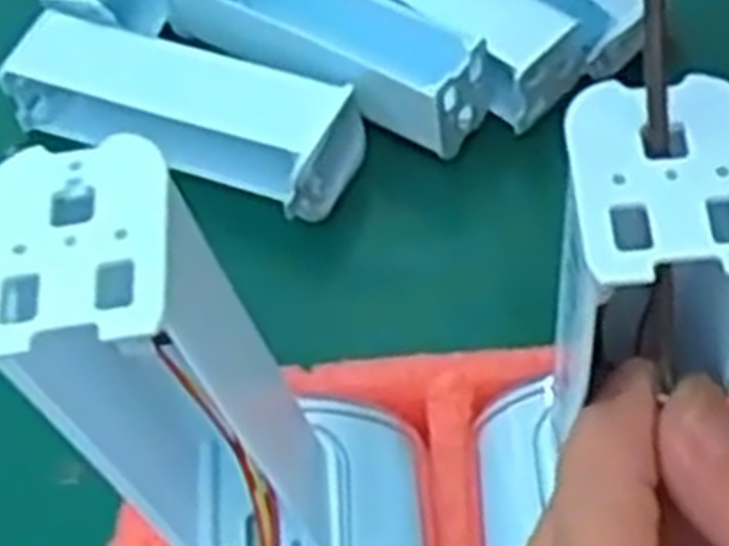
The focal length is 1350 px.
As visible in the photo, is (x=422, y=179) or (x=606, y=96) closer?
(x=606, y=96)

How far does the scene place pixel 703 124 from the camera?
0.592 feet

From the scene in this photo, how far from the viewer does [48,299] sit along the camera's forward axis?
7.02 inches

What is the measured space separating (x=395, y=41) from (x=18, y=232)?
0.226 meters

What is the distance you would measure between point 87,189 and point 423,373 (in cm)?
13.4

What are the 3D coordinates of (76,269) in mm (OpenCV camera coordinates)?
(-37, 0, 180)

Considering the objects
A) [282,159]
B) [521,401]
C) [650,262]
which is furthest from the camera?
[282,159]

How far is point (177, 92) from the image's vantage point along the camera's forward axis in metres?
0.391

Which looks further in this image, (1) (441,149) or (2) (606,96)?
(1) (441,149)

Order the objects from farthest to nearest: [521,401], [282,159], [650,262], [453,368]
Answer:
1. [282,159]
2. [453,368]
3. [521,401]
4. [650,262]

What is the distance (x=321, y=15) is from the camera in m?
0.409

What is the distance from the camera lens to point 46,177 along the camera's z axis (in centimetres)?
18.8

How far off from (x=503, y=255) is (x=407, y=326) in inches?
1.35

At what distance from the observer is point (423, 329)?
378 millimetres

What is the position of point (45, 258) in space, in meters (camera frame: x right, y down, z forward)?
(-0.042, -0.002, 0.182)

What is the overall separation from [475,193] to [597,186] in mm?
218

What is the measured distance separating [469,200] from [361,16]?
2.45 inches

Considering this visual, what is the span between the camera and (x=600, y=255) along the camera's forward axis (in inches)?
6.73

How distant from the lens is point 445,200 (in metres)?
0.393

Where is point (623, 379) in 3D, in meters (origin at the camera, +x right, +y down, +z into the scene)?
(0.039, 0.016, 0.201)

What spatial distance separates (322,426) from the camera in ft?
0.893

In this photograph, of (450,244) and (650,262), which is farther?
(450,244)

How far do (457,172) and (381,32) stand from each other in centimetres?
4.6
